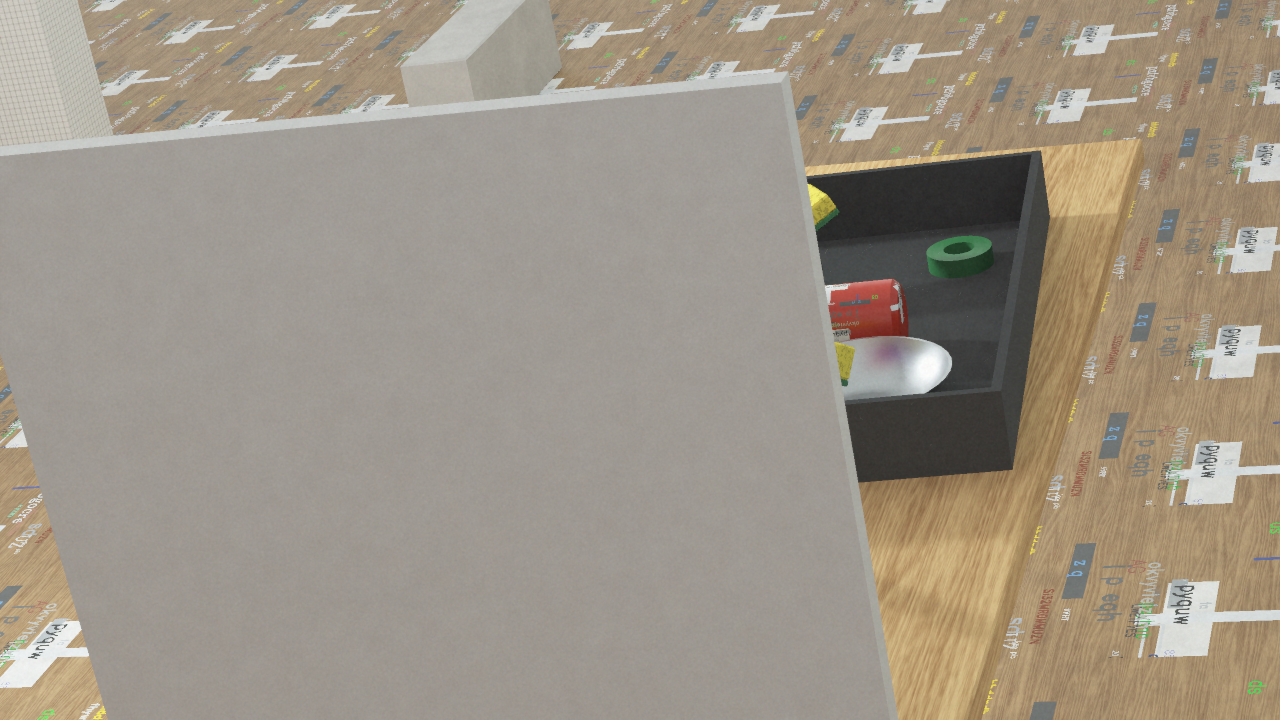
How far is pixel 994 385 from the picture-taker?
237.5 cm

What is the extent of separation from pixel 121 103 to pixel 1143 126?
2592 mm

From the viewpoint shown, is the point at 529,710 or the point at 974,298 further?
the point at 974,298

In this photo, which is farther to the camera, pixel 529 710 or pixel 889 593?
pixel 889 593

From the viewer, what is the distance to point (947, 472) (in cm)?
240.3

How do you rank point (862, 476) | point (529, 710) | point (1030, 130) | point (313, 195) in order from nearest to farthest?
1. point (313, 195)
2. point (529, 710)
3. point (862, 476)
4. point (1030, 130)

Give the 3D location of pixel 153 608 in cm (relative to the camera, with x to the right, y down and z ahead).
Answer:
(-32.7, 16.7, 187.5)

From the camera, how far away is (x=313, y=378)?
1766 mm

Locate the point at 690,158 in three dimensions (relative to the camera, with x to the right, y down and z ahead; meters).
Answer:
(0.030, -0.118, 1.634)

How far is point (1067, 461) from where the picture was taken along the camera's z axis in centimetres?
388.5

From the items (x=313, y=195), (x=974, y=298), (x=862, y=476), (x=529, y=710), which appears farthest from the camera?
(x=974, y=298)

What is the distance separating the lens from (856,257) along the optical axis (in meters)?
2.915

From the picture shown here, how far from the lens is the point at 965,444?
238.9 centimetres

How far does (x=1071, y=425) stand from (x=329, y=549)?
232.2 centimetres

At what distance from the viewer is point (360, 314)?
173.7 cm

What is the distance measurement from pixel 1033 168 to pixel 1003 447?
0.549 m

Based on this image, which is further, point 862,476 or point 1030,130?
point 1030,130

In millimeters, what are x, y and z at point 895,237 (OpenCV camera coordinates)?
(270, -129, 2948)

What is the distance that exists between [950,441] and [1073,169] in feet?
2.438

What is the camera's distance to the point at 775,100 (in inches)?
63.19

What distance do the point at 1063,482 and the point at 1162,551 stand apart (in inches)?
10.38

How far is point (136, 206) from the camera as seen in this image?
1.747 m

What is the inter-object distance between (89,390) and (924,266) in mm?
1232
